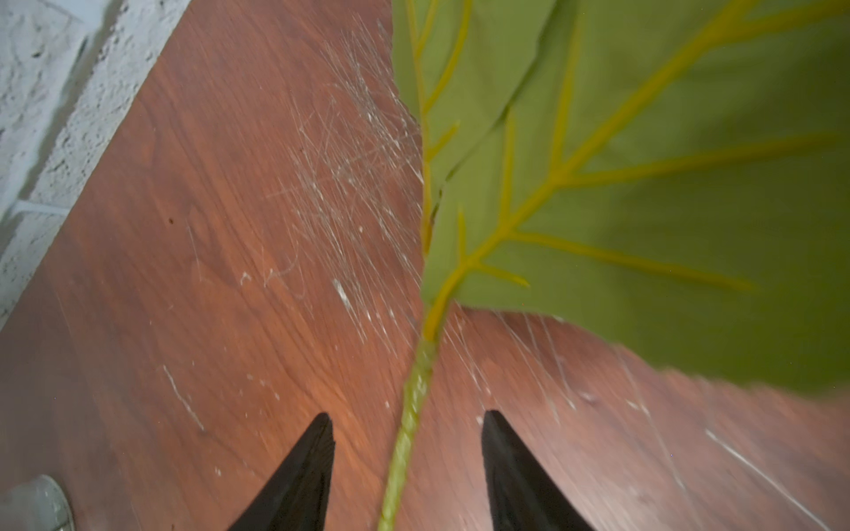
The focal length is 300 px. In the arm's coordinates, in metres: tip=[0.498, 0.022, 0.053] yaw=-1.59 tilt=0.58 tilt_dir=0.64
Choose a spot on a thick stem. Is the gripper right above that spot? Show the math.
Thick stem: at (417, 382)
Going straight down, the gripper lands at: (447, 381)
Offset right in the picture ≈ -0.013 m
Offset up in the picture ≈ -0.002 m
Picture right, in the arm's axes = (cos(yaw), sin(yaw)) = (cos(-1.59), sin(-1.59)) = (-0.019, -1.000)
Picture up, in the arm's axes = (-sin(yaw), cos(yaw)) = (1.000, -0.019)
Move = offset right × picture right + offset up × picture up = -0.013 × (-0.019, -1.000) + (-0.002) × (1.000, -0.019) = (-0.002, 0.013) m
Goal = tip + move = (0.498, 0.022) + (-0.002, 0.013) = (0.496, 0.035) m
Distance to move = √((-0.002)² + 0.013²) = 0.013 m
Lined up (within 0.02 m)? 0.013 < 0.02, so yes
